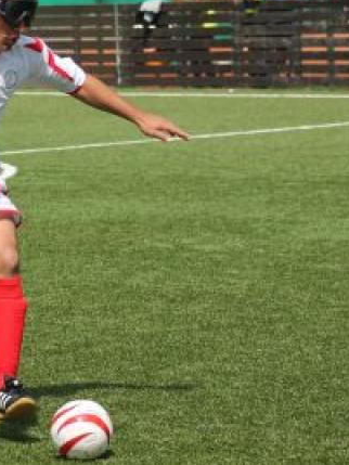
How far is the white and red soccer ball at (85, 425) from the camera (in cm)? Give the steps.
Edge pixels: (49, 429), (113, 429)
True span ~ 24.1 cm
Span in the image = 113 - 49 = 64 px
Focal length ~ 1740 px
Distance from the camera = focal length * true span / span in the image = 1740 * 24.1 / 64 = 655.2 cm
